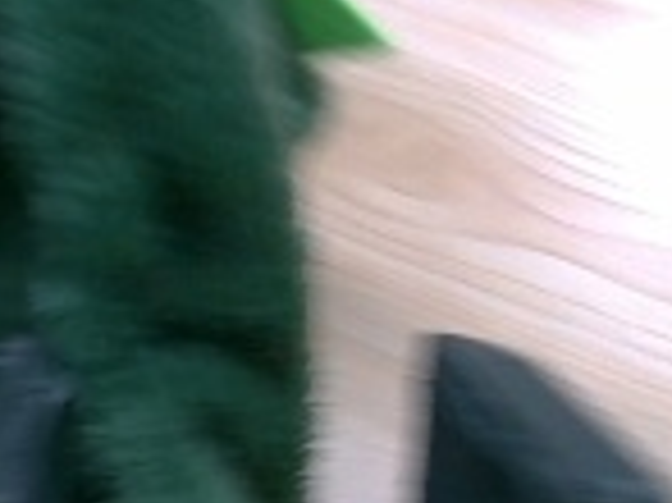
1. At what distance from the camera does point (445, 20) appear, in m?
It's 0.201 m away.
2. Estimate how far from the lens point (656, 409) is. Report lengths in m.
Maybe 0.158 m.
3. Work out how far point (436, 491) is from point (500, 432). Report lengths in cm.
1.3 cm or so.
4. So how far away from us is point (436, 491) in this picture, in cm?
Point (436, 491) sits about 9.5 cm away.
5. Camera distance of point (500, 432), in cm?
The depth is 8.5 cm.
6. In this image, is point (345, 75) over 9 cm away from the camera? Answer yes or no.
Yes.
